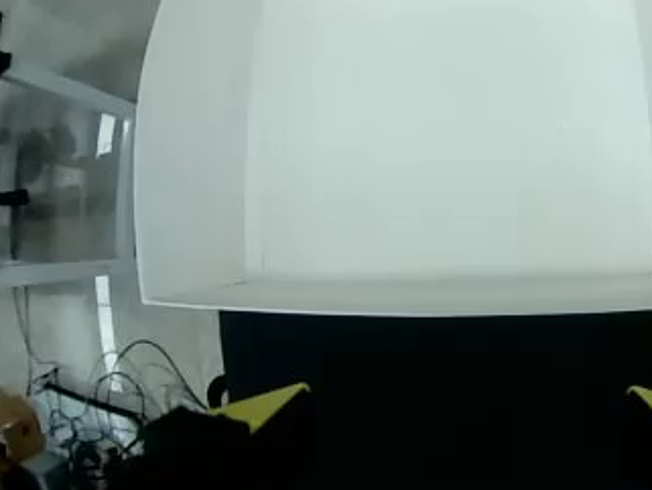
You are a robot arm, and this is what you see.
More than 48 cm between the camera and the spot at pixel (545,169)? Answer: No
